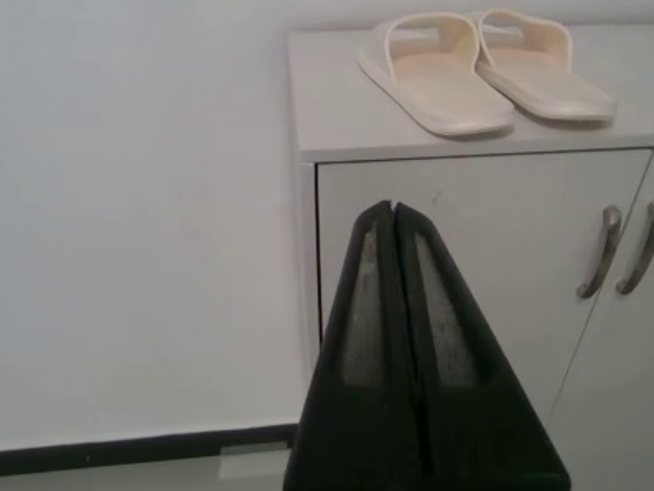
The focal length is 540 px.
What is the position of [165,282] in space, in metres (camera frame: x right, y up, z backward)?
(-0.206, -0.047, -0.695)

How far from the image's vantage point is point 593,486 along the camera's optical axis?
63.7 centimetres

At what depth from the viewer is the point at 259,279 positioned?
0.707 metres

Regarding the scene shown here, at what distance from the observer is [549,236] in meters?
0.385

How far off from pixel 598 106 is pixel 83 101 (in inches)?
19.14

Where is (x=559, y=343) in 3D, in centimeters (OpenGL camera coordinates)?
(20.4, -8.6, -46.2)

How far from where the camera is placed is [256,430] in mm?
882

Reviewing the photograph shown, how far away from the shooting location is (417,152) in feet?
1.077

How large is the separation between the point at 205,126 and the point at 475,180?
1.128 ft

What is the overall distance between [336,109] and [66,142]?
1.183ft

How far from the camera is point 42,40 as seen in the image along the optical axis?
524mm

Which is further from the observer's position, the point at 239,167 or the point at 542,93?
the point at 239,167

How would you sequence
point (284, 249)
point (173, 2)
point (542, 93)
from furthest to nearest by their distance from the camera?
point (284, 249), point (173, 2), point (542, 93)

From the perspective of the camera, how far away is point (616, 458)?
597mm

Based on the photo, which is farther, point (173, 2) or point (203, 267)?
point (203, 267)

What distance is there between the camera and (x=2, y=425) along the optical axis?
819 millimetres

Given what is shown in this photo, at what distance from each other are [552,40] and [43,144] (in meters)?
0.511

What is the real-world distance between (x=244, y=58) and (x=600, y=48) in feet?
1.154

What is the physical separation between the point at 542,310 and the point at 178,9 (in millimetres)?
436

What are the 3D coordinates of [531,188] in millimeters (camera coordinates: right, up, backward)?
(138, 39, -358)

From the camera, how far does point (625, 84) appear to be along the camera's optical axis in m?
0.418

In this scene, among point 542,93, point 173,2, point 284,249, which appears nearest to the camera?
point 542,93

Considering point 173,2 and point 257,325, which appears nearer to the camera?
point 173,2
